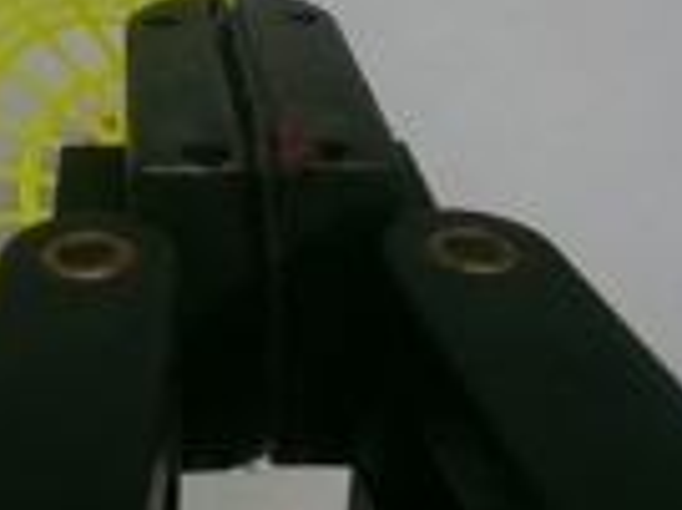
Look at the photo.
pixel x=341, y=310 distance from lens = 9.2cm
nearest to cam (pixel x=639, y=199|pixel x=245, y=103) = pixel x=245, y=103
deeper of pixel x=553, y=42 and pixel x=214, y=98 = pixel x=553, y=42
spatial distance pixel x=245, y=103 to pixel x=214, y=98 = 0.3cm
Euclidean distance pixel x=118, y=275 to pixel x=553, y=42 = 14.3cm
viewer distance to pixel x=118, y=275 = 7.8cm
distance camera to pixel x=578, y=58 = 20.6cm
